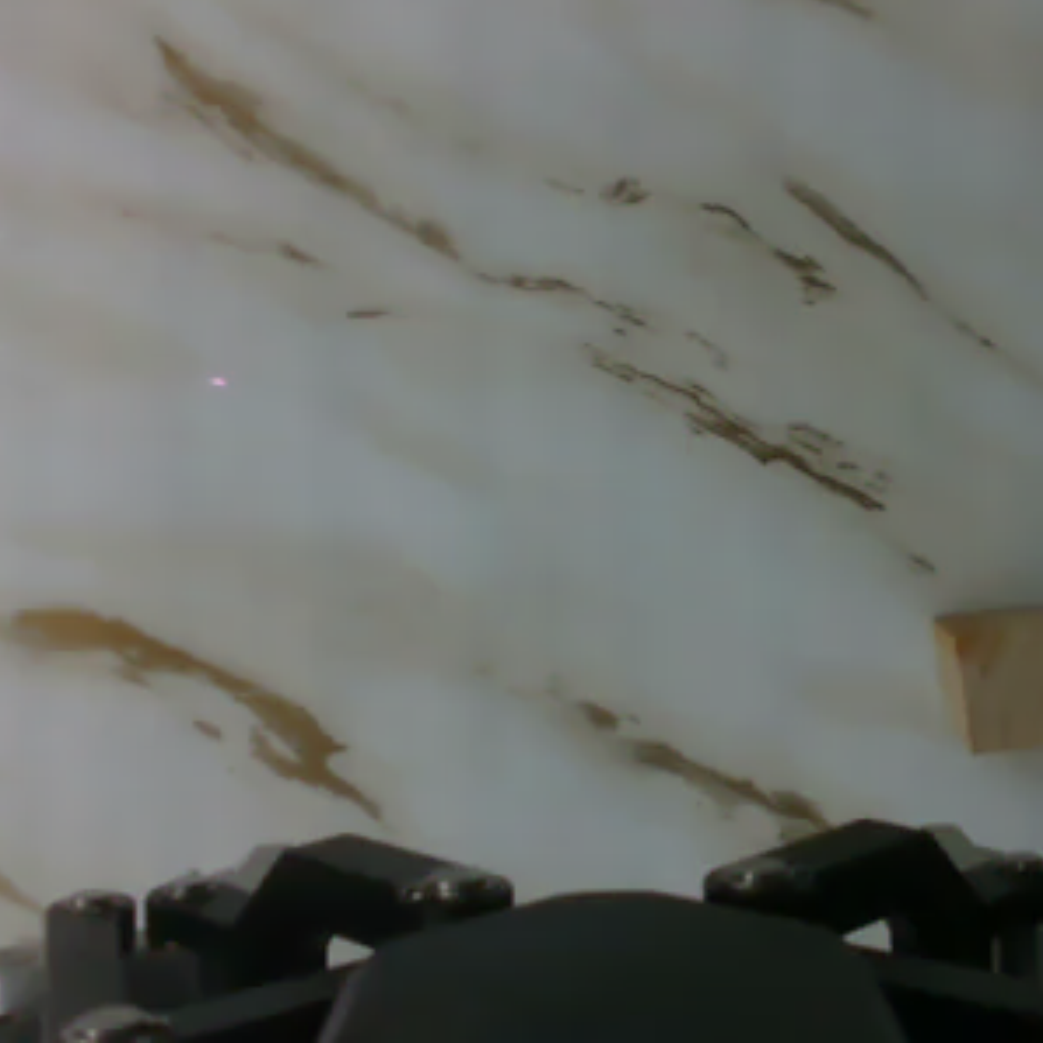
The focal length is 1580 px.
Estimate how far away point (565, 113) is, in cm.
42.1
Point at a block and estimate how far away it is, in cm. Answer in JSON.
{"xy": [1013, 673], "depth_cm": 39.8}
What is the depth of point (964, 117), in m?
0.42
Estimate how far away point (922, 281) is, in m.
0.42
